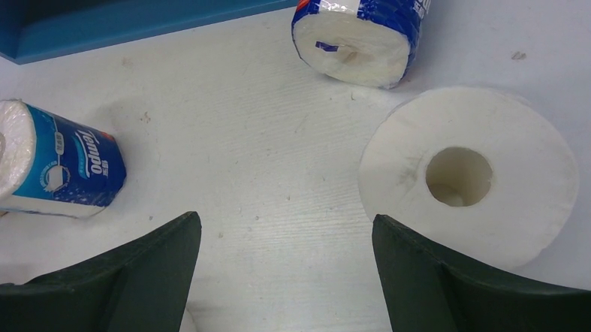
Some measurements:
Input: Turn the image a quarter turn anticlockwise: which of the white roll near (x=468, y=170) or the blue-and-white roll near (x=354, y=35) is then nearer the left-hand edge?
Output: The blue-and-white roll.
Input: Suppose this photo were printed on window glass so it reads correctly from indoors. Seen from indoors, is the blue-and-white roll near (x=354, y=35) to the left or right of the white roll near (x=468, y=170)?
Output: Left.
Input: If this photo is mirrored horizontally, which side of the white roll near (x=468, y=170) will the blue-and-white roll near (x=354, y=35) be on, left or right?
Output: Right.
